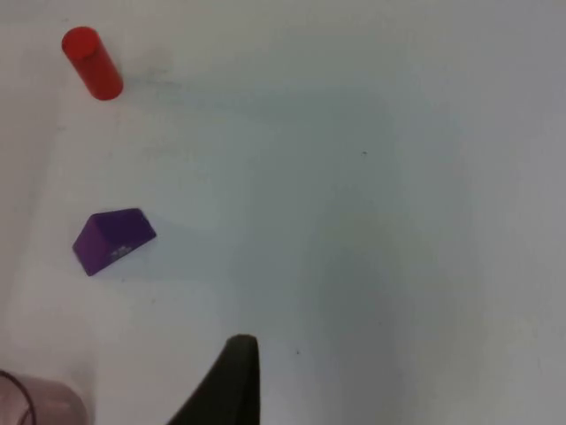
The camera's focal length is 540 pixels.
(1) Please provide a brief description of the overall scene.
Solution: The photograph shows a pale, mostly empty surface with a red cylinder and a purple angular block on the left side. A pinkish, rounded object with a dark curved strip is partly visible in the lower left corner. A black shape, which appears to be part of the gripper, extends into view from the bottom edge.
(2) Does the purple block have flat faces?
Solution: Yes, it has flat faces.
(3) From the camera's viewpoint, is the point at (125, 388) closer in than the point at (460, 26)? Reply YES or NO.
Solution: YES
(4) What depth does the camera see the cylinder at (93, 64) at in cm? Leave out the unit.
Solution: 42.0
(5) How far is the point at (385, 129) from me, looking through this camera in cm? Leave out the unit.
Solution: 44.8
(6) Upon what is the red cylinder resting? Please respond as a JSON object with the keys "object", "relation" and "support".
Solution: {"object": "red cylinder", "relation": "on", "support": "pale, smooth surface"}
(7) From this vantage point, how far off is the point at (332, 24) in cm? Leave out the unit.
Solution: 48.7
